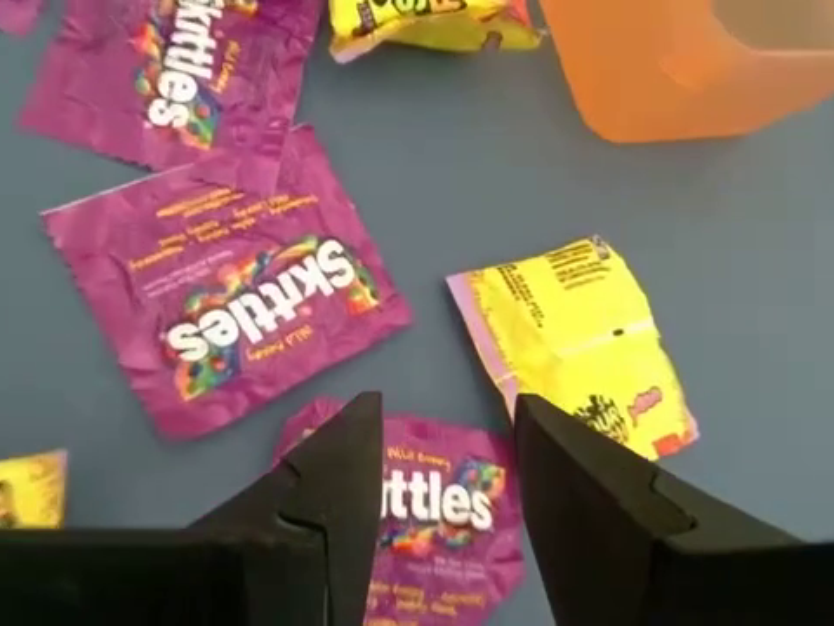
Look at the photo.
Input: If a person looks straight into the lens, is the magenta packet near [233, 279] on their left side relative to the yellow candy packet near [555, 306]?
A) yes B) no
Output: B
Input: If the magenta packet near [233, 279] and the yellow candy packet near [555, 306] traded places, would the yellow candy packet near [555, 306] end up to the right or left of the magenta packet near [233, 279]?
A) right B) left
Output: B
